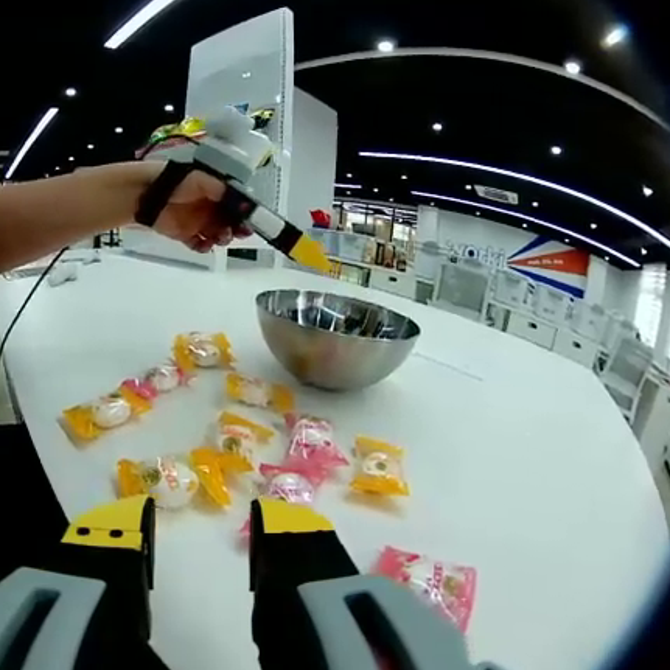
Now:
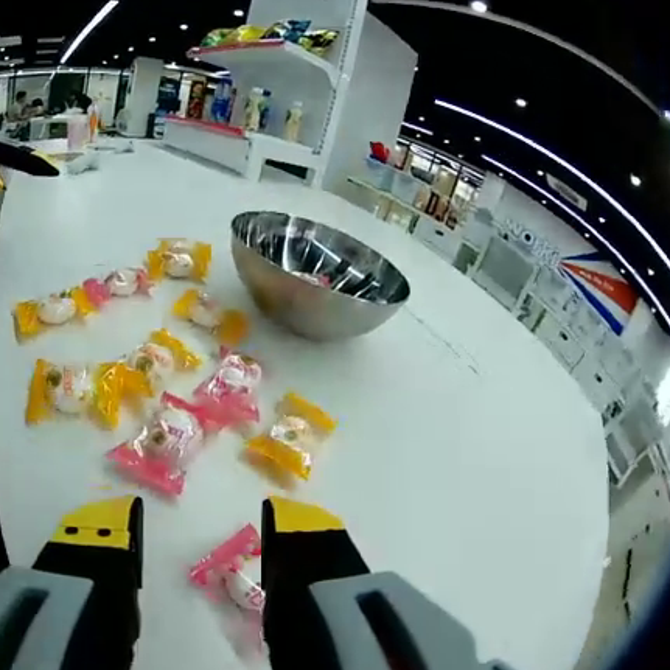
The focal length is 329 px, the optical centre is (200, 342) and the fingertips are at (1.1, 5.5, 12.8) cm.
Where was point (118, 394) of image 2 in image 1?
[220, 475]
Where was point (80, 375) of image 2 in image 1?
[176, 466]
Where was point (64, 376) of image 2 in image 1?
[162, 470]
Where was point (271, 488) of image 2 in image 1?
[382, 514]
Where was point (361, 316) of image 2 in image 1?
[390, 355]
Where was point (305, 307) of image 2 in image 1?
[345, 358]
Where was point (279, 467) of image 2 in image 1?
[380, 495]
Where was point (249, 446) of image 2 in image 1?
[352, 487]
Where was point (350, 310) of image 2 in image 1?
[381, 351]
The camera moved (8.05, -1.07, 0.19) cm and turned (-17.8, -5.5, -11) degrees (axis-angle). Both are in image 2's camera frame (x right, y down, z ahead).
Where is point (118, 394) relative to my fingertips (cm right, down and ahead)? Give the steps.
In image 1: (220, 475)
Lens distortion: small
With the camera's turn undone = (220, 475) rotated by (17.8, 5.5, 11) degrees = (235, 371)
Disparity in x = 235 - 118 = 117 px
Pixels from centre = 235 - 200 = 35 px
Depth = (focal length * move right - pixels from centre * move ahead) / disparity = (329 * 8.05 - 35 * 0.19) / 117 = (2648.45 - 6.65) / 117 = 2641.8 / 117 = 22.6 cm
Right of the camera ~ -5.8 cm
Down from the camera ~ 3.7 cm
From the fingertips = (right, down, depth) - fingertips = (-5.8, 3.7, 22.6) - (1.1, 5.5, 12.8) = (-6.9, -1.8, 9.8) cm
Would the fingertips close on that exact spot? no
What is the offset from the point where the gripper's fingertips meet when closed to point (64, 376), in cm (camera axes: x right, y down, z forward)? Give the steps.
In image 1: (162, 470)
Lens distortion: small
With the camera's turn undone = (162, 470) rotated by (17.8, 5.5, 11) degrees = (183, 356)
Disparity in x = 183 - 64 = 119 px
Pixels from centre = 183 - 200 = -17 px
Depth = (focal length * move right - pixels from centre * move ahead) / disparity = (329 * 8.05 - (-17) * 0.19) / 119 = (2648.45 - (-3.23)) / 119 = 2651.68 / 119 = 22.3 cm
Right of the camera ~ -9.9 cm
Down from the camera ~ 2.5 cm
From the fingertips = (right, down, depth) - fingertips = (-9.9, 2.5, 22.3) - (1.1, 5.5, 12.8) = (-11.0, -3.0, 9.5) cm
Would the fingertips close on that exact spot? no
